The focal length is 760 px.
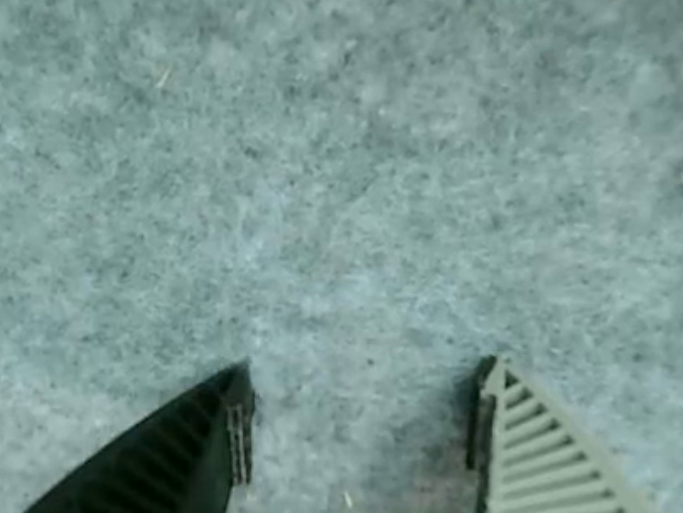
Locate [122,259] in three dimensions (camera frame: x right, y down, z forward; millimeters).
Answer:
(-42, 0, 142)

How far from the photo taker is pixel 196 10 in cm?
13.4

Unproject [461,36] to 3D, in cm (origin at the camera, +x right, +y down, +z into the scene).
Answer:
(2.1, -3.9, 13.9)

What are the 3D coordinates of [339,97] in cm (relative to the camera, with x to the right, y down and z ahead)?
(0.0, -2.9, 13.9)

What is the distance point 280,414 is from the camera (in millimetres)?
151

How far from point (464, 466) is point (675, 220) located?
2.44 inches

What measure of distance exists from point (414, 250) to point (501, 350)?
2.7cm

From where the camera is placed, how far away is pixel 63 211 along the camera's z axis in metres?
0.139

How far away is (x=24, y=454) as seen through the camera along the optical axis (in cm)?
14.8

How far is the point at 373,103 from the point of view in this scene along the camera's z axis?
0.459 ft

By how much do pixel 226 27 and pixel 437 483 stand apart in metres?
0.099

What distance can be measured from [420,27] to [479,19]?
0.41 inches

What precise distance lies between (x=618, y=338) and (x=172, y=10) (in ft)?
0.341

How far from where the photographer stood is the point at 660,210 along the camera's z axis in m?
0.148

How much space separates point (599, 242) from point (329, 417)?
0.062 meters

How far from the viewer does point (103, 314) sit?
0.144m

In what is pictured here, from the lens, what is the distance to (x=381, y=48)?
13.8 cm

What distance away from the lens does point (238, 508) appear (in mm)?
155
